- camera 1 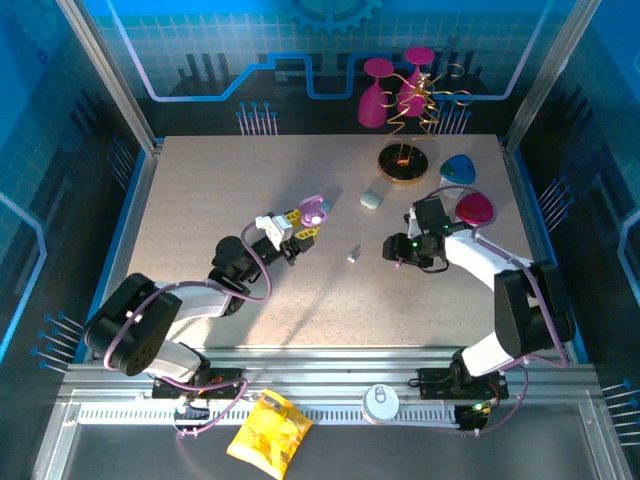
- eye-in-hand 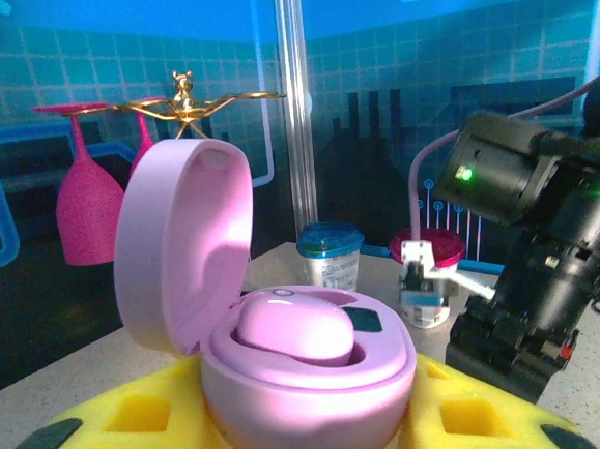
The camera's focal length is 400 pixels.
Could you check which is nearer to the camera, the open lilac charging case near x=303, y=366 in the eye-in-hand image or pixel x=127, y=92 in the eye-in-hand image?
open lilac charging case near x=303, y=366 in the eye-in-hand image

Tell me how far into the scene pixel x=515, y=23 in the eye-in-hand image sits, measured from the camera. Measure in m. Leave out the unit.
0.587

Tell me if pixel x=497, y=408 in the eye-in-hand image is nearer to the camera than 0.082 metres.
Yep

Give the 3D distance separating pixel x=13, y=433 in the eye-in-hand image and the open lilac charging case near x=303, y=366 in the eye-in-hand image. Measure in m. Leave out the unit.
0.483

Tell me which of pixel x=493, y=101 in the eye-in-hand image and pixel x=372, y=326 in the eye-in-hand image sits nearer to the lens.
pixel x=372, y=326 in the eye-in-hand image

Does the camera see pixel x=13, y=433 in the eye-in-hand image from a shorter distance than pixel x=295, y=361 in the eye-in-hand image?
Nope

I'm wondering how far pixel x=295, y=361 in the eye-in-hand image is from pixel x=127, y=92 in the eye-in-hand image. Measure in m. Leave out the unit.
0.598

